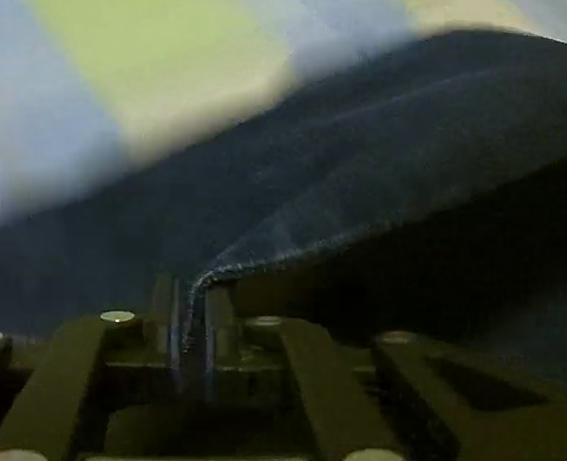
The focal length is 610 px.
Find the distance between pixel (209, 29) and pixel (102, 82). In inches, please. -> around 3.2 in
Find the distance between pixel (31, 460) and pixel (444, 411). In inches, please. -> around 2.0 in
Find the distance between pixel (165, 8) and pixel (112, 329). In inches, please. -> around 11.9 in
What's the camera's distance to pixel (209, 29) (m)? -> around 0.360 m
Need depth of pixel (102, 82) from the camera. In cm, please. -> around 31.5 cm
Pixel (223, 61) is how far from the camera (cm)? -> around 35.0 cm
